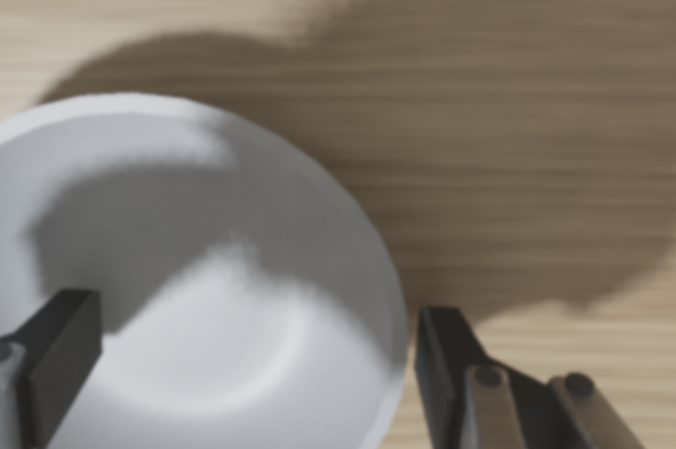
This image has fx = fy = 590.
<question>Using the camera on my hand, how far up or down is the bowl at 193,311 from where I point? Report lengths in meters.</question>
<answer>0.002 up</answer>
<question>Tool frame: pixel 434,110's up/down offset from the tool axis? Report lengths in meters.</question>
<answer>0.046 up</answer>
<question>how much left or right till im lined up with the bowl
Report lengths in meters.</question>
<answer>0.015 left</answer>
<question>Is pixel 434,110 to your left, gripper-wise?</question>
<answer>nope</answer>
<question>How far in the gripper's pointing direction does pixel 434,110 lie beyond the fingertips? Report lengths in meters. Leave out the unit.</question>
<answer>0.007</answer>
